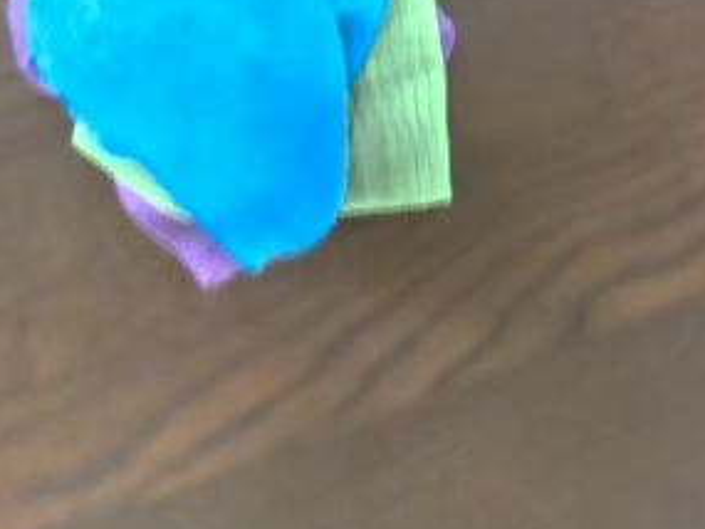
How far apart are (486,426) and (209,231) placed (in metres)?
0.153

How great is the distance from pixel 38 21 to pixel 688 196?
326 millimetres

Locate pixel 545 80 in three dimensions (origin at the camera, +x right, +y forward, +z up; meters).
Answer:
(0.099, 0.440, 0.095)

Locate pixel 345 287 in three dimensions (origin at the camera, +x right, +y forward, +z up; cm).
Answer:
(-0.5, 38.7, -1.2)

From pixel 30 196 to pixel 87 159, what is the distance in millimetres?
34

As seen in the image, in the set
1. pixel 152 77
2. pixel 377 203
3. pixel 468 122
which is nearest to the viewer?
pixel 152 77

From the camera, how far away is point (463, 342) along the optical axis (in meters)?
0.380

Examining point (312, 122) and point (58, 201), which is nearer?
point (312, 122)

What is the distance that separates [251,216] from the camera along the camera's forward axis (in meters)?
0.357

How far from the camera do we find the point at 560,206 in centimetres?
41.1

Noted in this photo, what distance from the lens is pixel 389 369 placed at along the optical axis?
373 mm

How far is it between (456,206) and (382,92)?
6.6cm

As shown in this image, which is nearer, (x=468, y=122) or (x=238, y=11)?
(x=238, y=11)

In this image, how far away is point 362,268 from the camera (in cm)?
39.1

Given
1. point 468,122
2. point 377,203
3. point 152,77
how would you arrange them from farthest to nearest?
1. point 468,122
2. point 377,203
3. point 152,77

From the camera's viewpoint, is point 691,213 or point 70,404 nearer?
point 70,404

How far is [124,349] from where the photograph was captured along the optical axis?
36.7cm

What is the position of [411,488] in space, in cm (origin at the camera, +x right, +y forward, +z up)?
(2.6, 35.3, -9.9)

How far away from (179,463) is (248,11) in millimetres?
204

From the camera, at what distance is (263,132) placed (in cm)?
35.8

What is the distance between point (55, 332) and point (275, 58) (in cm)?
16.3

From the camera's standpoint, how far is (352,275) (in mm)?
390

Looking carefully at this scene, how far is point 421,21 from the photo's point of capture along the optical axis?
1.314 ft
